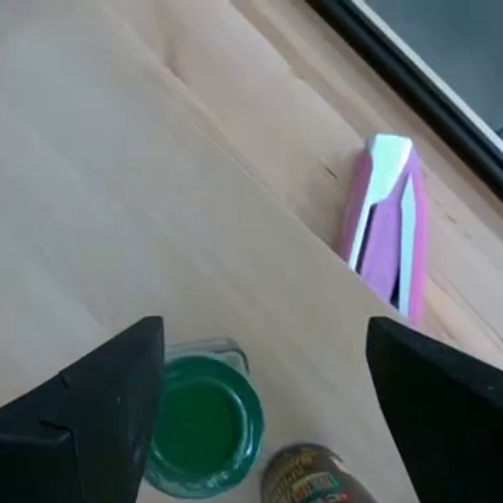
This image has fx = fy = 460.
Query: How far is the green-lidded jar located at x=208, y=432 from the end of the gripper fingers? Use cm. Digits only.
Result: 5.2
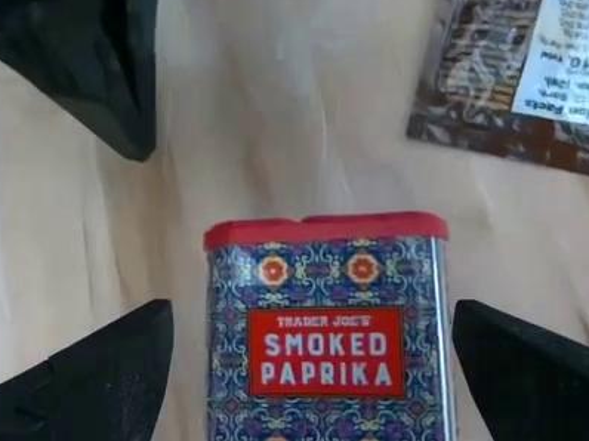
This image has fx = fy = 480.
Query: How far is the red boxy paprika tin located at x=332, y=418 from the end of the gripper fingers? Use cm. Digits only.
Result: 2.6
